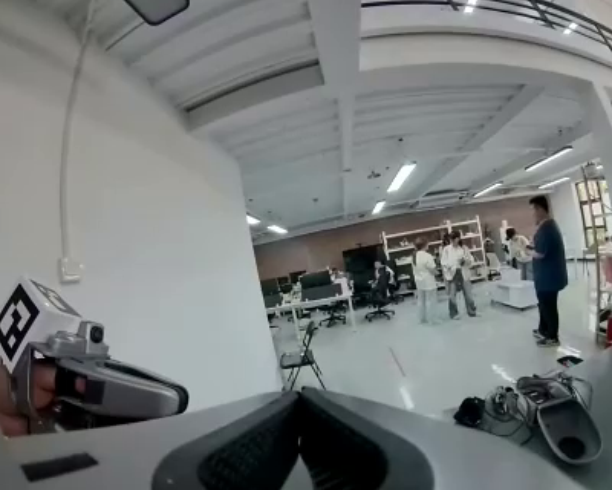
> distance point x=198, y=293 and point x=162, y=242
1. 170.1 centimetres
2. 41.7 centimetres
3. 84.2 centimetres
2. 41.7 centimetres
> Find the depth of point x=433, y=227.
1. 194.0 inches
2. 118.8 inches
1. 194.0 inches
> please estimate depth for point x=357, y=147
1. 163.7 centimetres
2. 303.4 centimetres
2. 303.4 centimetres
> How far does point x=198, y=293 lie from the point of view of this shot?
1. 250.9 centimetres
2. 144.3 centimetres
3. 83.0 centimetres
2. 144.3 centimetres
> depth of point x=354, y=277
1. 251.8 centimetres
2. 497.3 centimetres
2. 497.3 centimetres
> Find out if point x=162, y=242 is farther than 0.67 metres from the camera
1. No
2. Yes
2. Yes
